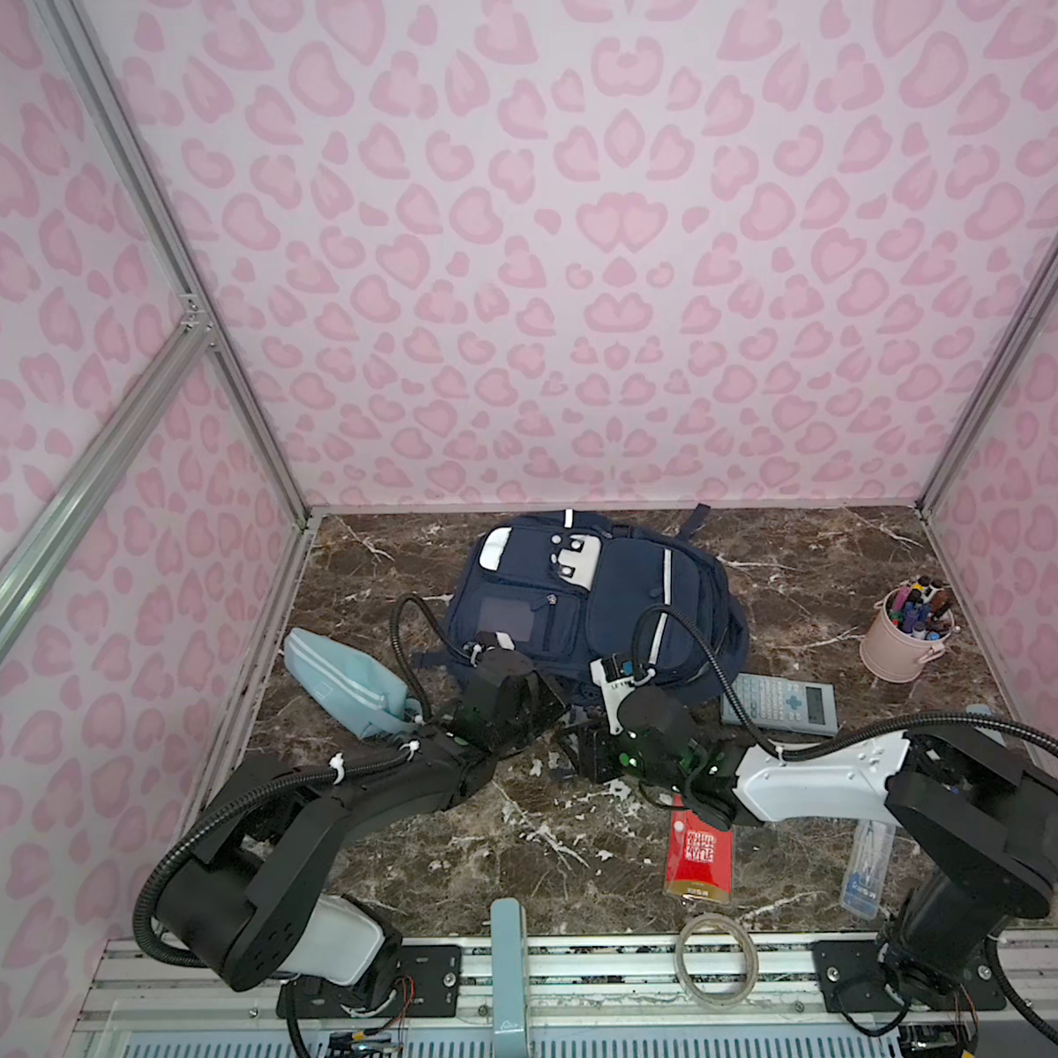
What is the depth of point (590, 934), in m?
0.788
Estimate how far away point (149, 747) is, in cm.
86.5
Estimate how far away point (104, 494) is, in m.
0.731
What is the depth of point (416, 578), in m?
1.133
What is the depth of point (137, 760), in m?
0.837
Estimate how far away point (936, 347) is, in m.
1.029
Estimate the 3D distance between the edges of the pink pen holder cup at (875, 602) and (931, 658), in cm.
10.6
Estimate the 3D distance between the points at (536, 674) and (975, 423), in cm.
84.6
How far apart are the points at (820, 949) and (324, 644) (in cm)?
76.2
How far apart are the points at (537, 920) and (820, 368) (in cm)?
90.0
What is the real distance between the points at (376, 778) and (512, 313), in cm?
70.8
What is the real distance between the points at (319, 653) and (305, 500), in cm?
41.0
